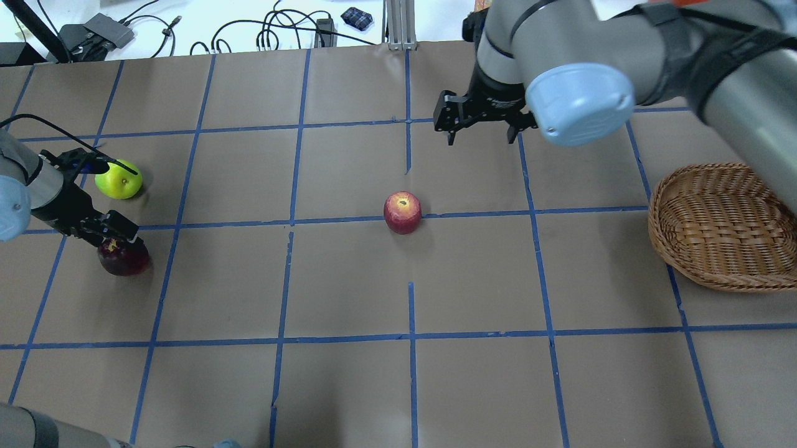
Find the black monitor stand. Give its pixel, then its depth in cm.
(11, 54), 117.1 cm
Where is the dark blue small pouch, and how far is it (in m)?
(358, 19), 1.203 m
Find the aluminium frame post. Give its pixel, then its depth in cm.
(398, 29), 100.7 cm
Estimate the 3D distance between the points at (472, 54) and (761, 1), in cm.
73.8
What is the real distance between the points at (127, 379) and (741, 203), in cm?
118.9
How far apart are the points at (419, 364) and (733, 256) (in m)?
0.61
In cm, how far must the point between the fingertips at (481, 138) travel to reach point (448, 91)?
12.0
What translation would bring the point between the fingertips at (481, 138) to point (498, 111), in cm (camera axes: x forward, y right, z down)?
-12.8, -0.2, -0.8
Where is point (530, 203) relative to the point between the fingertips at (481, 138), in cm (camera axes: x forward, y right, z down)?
21.6, 14.0, 9.0
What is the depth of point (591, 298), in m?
0.80
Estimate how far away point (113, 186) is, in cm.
88.4
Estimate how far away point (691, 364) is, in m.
0.74
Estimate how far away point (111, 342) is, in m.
0.81
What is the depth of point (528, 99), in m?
0.38
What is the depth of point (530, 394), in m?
0.74
